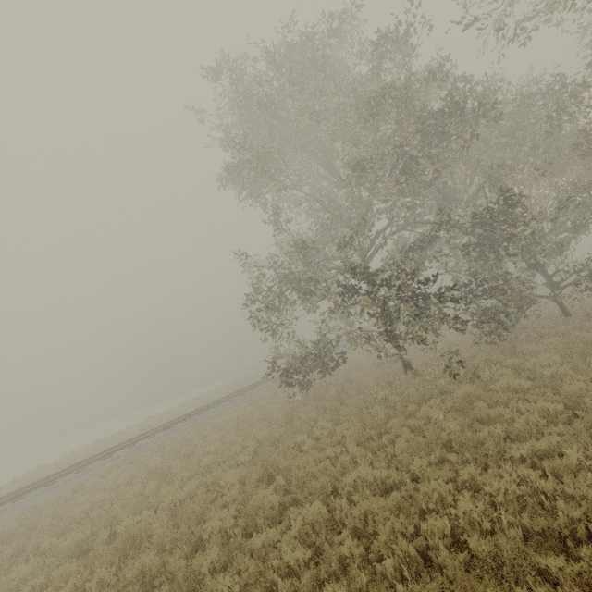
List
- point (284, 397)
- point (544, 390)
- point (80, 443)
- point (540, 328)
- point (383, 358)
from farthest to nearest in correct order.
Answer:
point (80, 443) > point (383, 358) > point (284, 397) > point (540, 328) > point (544, 390)

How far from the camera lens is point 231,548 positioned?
5.94 meters

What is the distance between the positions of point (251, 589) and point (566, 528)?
4687 millimetres

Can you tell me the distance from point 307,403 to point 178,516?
8.86 meters

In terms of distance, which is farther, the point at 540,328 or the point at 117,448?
the point at 117,448

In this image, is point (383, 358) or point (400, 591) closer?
point (400, 591)

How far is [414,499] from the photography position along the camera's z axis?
5629 millimetres

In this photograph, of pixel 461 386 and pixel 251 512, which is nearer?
pixel 251 512

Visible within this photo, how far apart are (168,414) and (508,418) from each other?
1166 inches

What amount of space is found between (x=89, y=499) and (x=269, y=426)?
7522mm

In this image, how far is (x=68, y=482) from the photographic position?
14641 millimetres

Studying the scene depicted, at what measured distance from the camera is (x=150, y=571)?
19.4 feet

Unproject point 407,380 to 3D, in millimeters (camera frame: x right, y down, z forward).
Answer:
(4857, 3688, 12898)

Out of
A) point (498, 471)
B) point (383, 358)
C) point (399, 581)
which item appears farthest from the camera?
point (383, 358)

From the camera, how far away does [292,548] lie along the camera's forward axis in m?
5.35

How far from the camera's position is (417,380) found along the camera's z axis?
1248cm

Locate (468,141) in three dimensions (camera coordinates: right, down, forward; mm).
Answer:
(5305, -4764, 9102)

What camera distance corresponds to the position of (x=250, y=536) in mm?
6613

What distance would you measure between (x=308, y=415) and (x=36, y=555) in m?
9.52

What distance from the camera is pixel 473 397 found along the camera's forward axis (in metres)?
9.32

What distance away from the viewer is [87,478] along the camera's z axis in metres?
14.6

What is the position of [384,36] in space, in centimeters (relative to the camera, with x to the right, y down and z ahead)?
(279, -818, 934)
